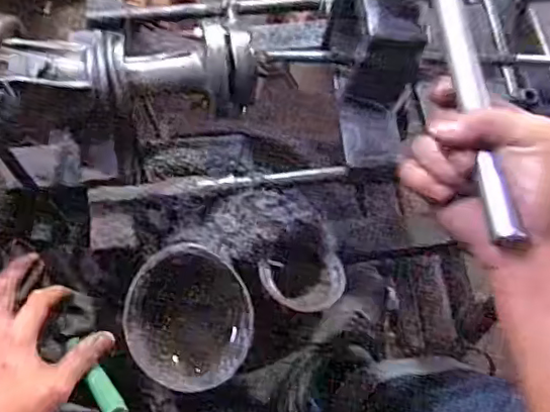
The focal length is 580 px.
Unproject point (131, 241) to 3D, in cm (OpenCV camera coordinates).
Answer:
(-13.4, 3.3, 53.5)

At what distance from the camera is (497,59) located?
28.35 inches

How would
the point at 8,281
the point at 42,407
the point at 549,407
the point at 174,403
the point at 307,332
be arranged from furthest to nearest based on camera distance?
the point at 307,332 → the point at 174,403 → the point at 8,281 → the point at 42,407 → the point at 549,407

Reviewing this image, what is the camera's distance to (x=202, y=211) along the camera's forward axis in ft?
1.793

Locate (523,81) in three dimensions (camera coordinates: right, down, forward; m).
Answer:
(0.278, -0.140, 0.679)

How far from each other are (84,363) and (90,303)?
89 mm

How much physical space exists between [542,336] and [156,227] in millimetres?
332

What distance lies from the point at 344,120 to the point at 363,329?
0.452 m

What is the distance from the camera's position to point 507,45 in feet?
2.338

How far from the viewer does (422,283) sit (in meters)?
0.872

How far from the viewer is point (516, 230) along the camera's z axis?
335 mm

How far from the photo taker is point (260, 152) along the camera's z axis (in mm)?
704

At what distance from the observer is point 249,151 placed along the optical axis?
705 millimetres

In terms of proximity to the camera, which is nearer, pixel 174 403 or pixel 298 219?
pixel 298 219

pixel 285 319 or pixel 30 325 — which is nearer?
pixel 30 325

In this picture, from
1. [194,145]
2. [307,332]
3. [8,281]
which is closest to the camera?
[8,281]

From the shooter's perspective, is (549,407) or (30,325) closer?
(549,407)

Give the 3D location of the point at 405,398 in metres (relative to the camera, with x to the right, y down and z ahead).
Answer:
(0.173, 0.256, 0.786)

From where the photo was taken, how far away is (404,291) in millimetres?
889

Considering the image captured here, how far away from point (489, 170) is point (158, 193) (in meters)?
0.304

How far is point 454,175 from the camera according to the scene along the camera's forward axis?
1.191ft

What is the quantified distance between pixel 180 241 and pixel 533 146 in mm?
313

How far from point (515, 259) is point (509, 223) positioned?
2.3cm
